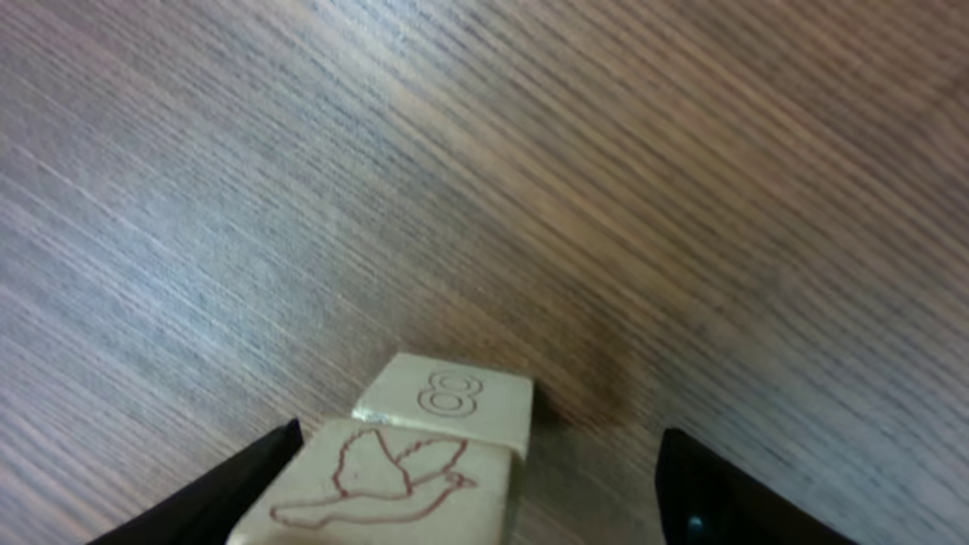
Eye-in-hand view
What's the horizontal offset of the pale wooden cube @ 429,394 from the tool tip in this view? Use centimeters. Digits only. Positive means right.
-1.0
State the up/down offset of the pale wooden cube @ 429,394 from the gripper's pointing line in the end effector's frame. Use centimeters. Digits only. Use signs: + is up.
1.0
